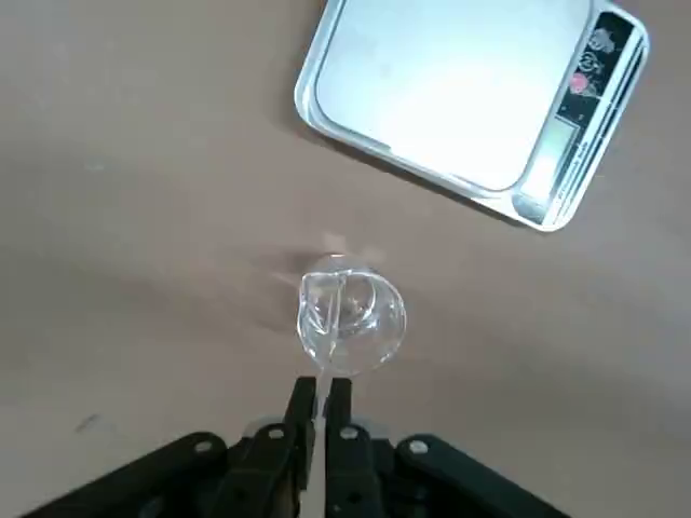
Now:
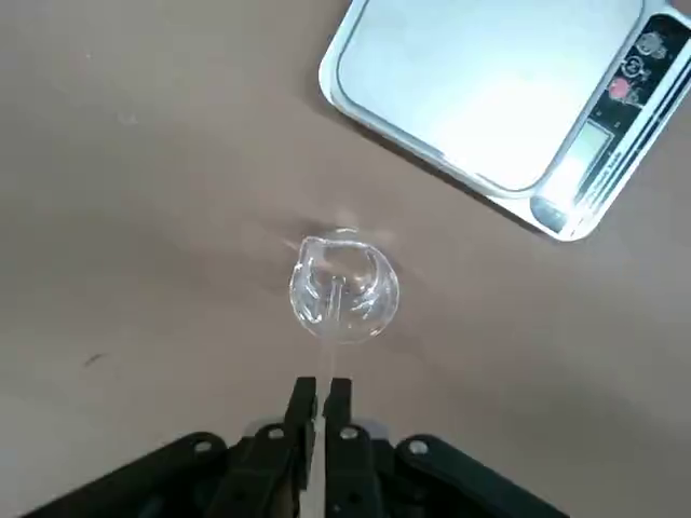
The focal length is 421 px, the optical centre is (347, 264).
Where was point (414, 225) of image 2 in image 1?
[403, 235]
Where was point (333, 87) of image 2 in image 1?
[312, 110]
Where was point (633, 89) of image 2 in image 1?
[590, 82]
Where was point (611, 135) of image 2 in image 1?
[577, 127]
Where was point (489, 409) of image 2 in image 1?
[497, 403]
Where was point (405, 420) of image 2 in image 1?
[419, 427]
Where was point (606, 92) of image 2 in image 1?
[568, 88]
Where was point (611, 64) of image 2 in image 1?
[570, 62]
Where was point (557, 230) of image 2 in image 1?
[539, 222]
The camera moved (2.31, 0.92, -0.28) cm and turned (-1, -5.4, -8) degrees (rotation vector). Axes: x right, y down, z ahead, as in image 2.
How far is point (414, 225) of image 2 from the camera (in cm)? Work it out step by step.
Match in image 1: (403, 235)
Lens distortion: small
Corrected for the turn = (403, 235) rotated by (1, 5.4, 8) degrees = (448, 238)
Disparity in x = 448 - 414 = 34 px
Pixels from centre = 448 - 347 = 101 px
Depth = (focal length * move right - pixels from centre * move ahead) / disparity = (421 * 2.31 - 101 * (-0.28)) / 34 = (972.51 - (-28.28)) / 34 = 1000.79 / 34 = 29.4 cm
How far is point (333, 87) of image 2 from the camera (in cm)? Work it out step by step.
Match in image 1: (312, 110)
Lens distortion: small
Corrected for the turn = (312, 110) rotated by (1, 5.4, 8) degrees = (374, 101)
Disparity in x = 374 - 333 = 41 px
Pixels from centre = 374 - 347 = 27 px
Depth = (focal length * move right - pixels from centre * move ahead) / disparity = (421 * 2.31 - 27 * (-0.28)) / 41 = (972.51 - (-7.56)) / 41 = 980.07 / 41 = 23.9 cm
